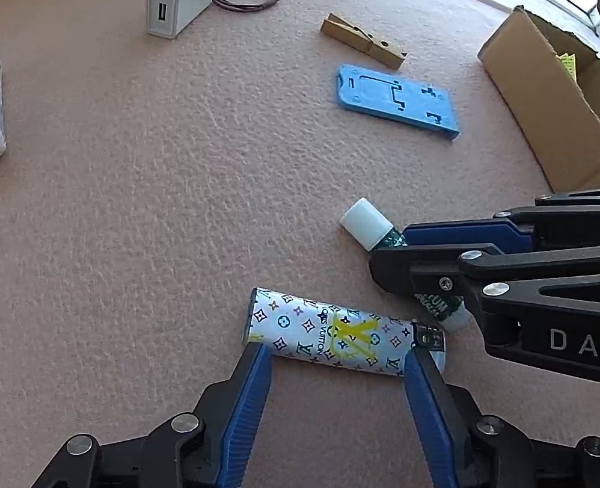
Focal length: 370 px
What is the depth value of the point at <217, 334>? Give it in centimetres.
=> 13.3cm
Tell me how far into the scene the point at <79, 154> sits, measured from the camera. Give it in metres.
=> 0.146m
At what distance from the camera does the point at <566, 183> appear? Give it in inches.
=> 8.3in
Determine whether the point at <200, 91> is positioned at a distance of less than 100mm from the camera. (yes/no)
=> no
